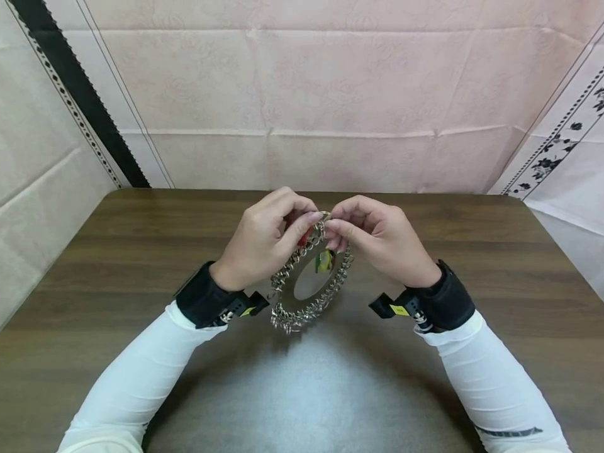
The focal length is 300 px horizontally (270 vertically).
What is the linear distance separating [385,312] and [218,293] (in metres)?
0.194

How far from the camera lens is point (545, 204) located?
0.693 m

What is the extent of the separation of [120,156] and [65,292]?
0.328 metres

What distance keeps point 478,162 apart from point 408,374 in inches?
21.60

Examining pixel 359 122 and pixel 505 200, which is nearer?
pixel 359 122

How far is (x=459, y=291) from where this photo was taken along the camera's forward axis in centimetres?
30.3

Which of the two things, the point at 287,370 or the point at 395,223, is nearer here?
the point at 395,223

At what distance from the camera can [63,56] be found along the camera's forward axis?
0.502 metres

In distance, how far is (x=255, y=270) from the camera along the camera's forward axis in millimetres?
308

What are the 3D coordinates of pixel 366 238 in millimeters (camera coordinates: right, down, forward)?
(68, 14, 312)

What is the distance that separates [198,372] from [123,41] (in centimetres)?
58.2

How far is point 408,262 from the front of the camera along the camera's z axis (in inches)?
11.56

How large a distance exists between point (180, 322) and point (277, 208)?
0.169 m

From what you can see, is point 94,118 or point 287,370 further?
point 94,118

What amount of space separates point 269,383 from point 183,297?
0.700 feet

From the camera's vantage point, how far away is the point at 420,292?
0.311m

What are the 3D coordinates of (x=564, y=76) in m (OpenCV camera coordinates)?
(0.446, -0.282, 0.502)

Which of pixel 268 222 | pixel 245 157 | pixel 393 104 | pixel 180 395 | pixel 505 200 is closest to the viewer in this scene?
pixel 268 222

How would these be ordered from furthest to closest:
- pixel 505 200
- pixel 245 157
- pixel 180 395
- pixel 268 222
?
pixel 505 200 → pixel 245 157 → pixel 180 395 → pixel 268 222

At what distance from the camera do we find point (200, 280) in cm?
31.1

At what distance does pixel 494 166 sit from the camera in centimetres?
70.9

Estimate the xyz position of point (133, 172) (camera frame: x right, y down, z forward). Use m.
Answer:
(-0.394, -0.139, 0.703)

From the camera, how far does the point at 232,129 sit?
0.602 meters
